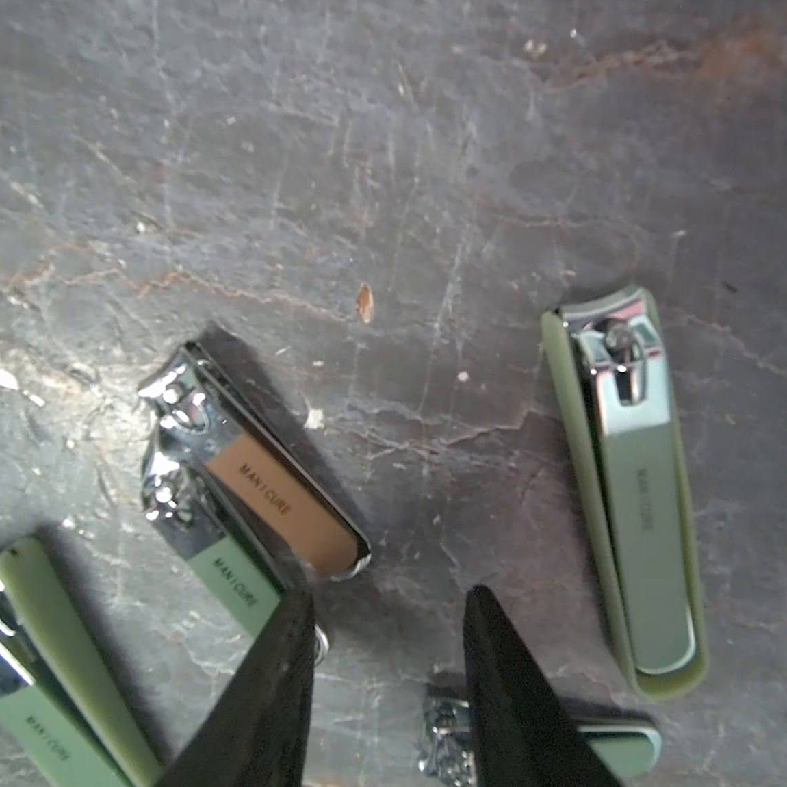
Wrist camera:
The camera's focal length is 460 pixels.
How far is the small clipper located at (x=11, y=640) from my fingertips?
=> 3.0 inches.
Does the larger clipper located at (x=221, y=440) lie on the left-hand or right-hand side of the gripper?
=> Left.
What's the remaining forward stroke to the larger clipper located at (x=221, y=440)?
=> 0.4 inches.
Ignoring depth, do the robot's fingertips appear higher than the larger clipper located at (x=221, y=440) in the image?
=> No.
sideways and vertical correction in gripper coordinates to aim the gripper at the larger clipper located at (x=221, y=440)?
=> 1.3 inches to the left and 1.4 inches up.
